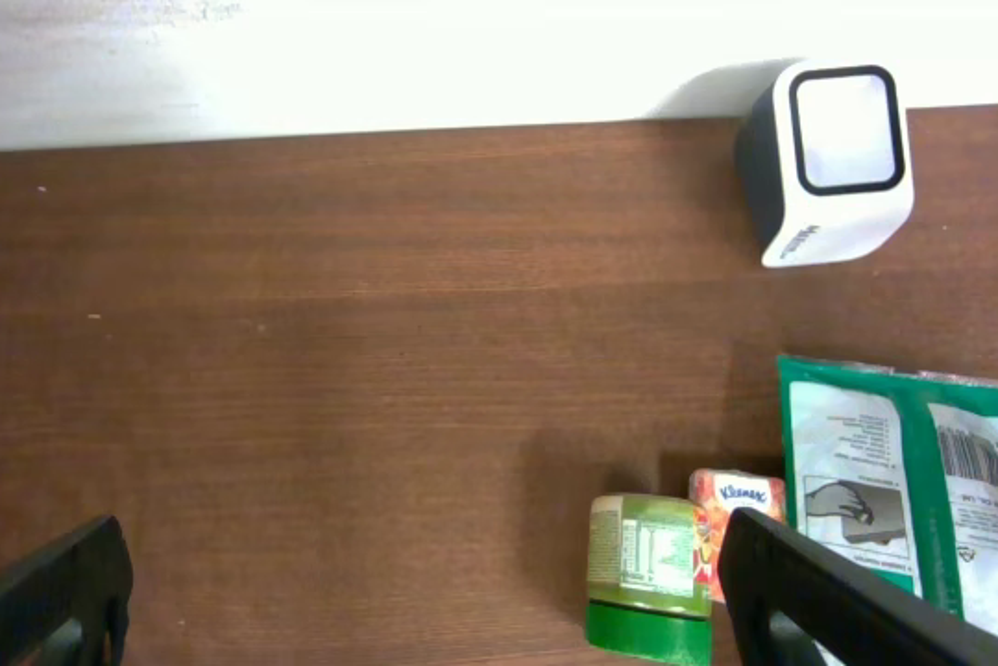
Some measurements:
Horizontally, the green-lidded jar at <651, 530> is offset from the gripper to the right.
Horizontally, the white barcode scanner at <823, 156> is offset from the gripper to the right.
Horizontally, the green-and-white plastic packet at <900, 478> is offset from the gripper to the right.
